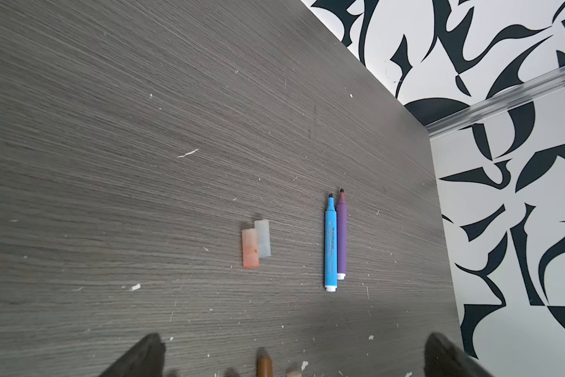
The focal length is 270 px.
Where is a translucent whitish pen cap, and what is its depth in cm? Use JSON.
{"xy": [261, 224], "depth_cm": 28.3}
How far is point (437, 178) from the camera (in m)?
0.808
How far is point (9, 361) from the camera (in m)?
0.154
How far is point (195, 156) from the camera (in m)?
0.262
